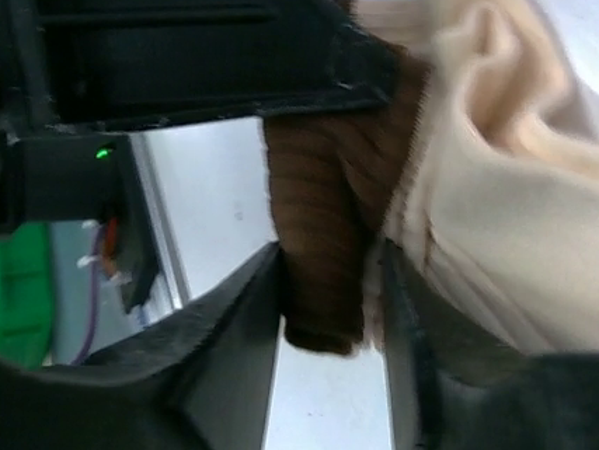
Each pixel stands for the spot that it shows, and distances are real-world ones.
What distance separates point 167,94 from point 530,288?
9.2 cm

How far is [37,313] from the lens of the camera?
2.450ft

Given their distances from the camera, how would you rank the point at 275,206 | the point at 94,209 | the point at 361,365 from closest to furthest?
the point at 275,206 < the point at 361,365 < the point at 94,209

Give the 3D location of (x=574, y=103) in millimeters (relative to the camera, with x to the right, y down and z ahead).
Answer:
(57, -25, 108)

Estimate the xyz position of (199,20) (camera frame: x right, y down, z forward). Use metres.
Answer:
(-0.023, -0.047, 0.126)

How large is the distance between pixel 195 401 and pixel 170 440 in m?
0.010

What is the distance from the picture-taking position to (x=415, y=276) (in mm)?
117

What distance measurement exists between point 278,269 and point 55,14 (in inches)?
3.04

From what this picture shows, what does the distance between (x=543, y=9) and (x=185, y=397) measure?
0.104 m

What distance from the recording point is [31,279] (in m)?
0.753

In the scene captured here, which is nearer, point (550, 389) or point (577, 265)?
point (550, 389)

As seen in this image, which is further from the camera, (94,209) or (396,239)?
(94,209)

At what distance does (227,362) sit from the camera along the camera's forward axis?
0.097 m

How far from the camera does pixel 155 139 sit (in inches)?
14.47

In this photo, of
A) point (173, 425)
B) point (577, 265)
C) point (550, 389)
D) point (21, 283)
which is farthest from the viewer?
point (21, 283)

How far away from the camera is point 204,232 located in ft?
0.978

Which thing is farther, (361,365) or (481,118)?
(361,365)

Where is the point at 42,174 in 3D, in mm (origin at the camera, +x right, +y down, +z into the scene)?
(-170, -34, 381)

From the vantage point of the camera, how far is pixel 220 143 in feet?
0.892

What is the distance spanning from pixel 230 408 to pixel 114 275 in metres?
0.333

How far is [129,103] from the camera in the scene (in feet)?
0.428

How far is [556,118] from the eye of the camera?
107 mm

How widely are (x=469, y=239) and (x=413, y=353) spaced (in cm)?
4.0
